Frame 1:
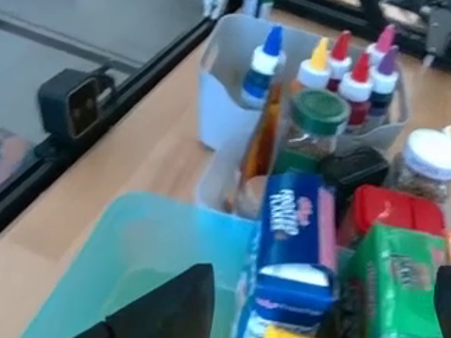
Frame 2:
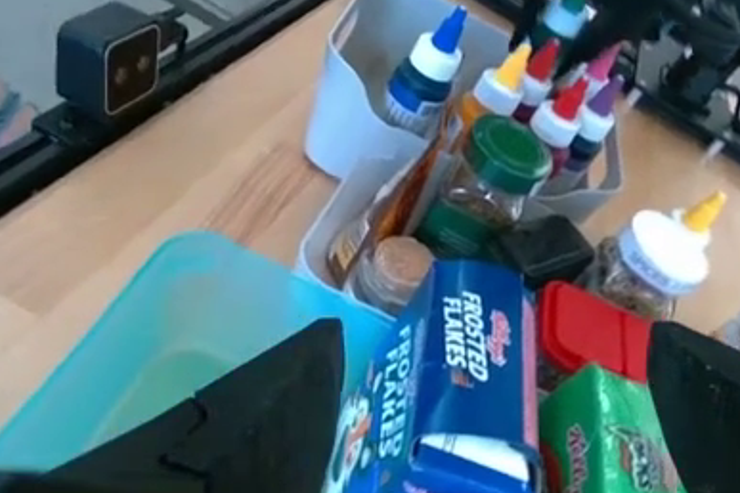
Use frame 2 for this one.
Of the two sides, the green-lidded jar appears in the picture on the right.
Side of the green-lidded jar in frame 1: right.
